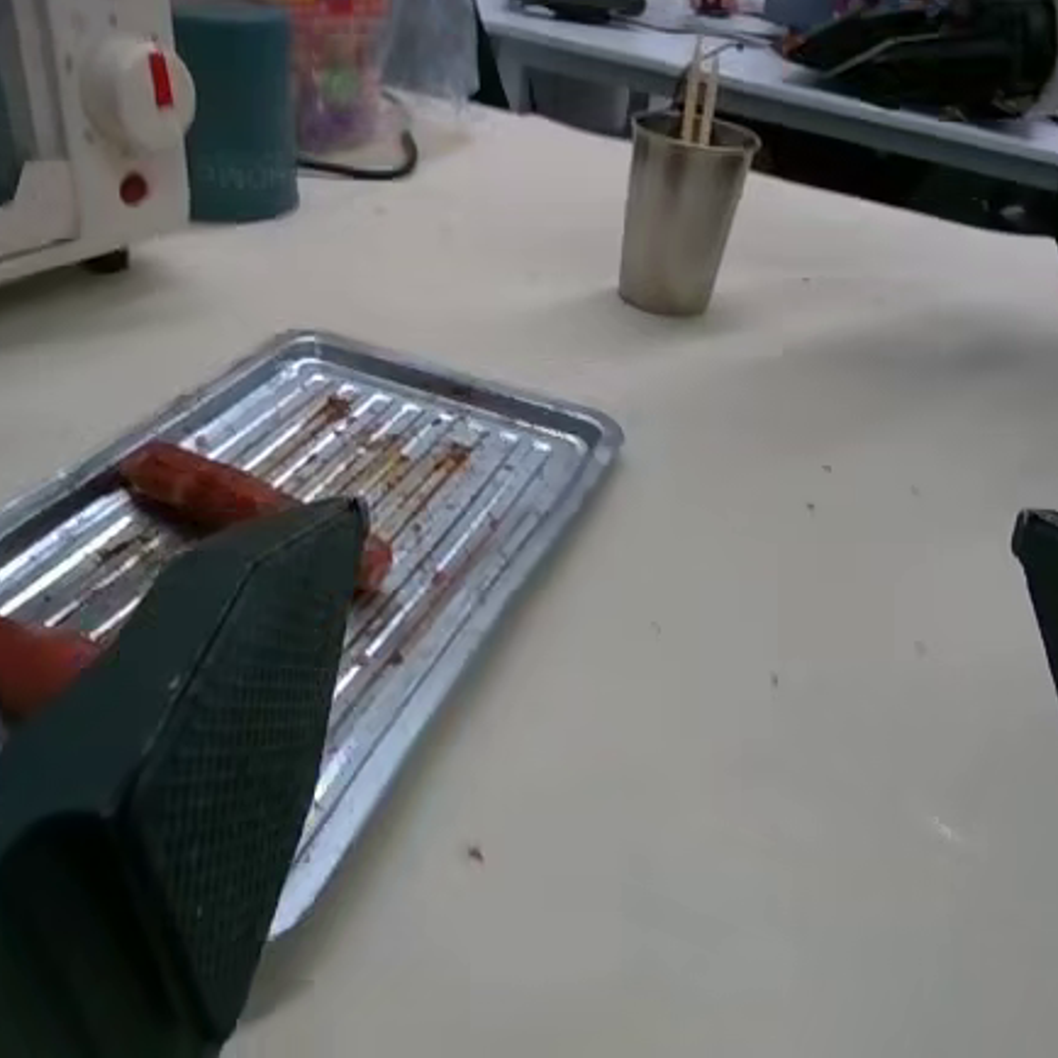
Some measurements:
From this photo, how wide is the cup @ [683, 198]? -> ~4.8cm
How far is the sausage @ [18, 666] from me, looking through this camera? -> ~20.5cm
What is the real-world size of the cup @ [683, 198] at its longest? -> ~8.2cm
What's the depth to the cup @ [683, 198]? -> ~42.5cm
